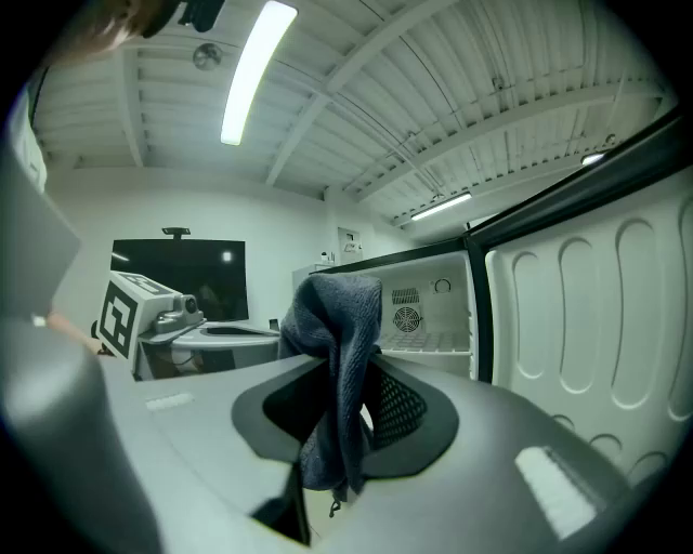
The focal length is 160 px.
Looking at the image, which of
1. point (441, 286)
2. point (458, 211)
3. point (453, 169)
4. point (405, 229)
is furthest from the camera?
point (405, 229)

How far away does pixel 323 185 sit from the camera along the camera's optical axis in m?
2.545

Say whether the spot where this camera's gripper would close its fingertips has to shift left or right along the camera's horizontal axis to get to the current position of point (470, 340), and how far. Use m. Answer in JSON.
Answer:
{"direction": "right", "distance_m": 0.237}

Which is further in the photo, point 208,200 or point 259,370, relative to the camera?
point 208,200

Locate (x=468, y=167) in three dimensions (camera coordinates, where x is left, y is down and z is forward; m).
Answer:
(-1.943, -1.785, 2.120)

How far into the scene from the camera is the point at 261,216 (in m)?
1.882

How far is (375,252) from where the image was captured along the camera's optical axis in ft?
9.877

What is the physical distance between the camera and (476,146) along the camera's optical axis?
5.394ft

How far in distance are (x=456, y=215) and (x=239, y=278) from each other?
13.524 feet

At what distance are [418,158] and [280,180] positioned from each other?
2.027 meters

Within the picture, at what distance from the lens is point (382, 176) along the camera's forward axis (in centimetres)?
244.9

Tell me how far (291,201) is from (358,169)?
3.701 feet

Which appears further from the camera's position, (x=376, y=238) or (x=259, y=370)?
(x=376, y=238)

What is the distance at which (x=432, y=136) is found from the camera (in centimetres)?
161.5

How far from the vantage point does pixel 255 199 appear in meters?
1.856

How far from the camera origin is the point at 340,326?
0.298 ft

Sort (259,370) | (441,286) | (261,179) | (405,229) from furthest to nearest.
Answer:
(405,229)
(261,179)
(441,286)
(259,370)

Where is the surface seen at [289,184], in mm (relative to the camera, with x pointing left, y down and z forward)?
(966, -1370, 2250)

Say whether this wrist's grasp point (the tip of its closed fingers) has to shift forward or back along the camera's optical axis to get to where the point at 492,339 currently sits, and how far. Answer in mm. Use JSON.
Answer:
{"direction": "forward", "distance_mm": 68}

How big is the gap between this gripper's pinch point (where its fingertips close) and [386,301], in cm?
46.5

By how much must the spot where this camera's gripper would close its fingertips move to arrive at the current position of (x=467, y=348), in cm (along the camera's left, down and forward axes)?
(-24.7, 10.6, 17.8)

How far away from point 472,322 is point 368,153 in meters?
2.418

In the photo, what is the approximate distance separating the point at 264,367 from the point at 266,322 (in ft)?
6.346

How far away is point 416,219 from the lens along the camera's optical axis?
3.213 meters

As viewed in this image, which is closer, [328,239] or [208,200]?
[208,200]

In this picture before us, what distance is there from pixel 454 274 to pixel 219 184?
2.513 m

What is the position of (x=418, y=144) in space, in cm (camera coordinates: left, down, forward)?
(-88.1, -172.4, 176.6)
